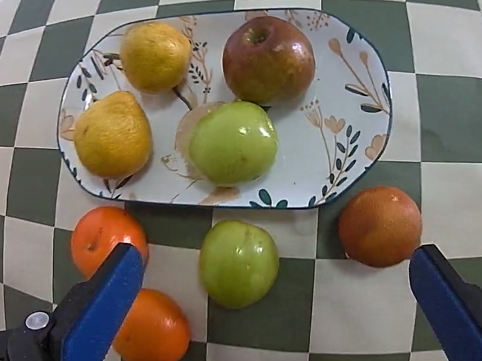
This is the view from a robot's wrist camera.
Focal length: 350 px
Query: Left or right: which way does the red apple at (269, 61) travel to reach the oval floral plate at (362, 82) in this shot?
Result: Right
Query: The oval floral plate at (362, 82) is fixed in place; which horizontal direction should the green apple at (232, 142) be shifted to reach it?
Result: Right
Query: Is the green apple at (232, 142) less than 100 mm in width? Answer yes or no.
Result: Yes
Query: The green apple at (232, 142) stays where it is. Does the oval floral plate at (362, 82) need to move up or down in the image to get there?
Result: Down
Query: Does the red apple at (269, 61) need to move down or up in the image so that it reaches the green apple at (232, 142)?
Result: Down
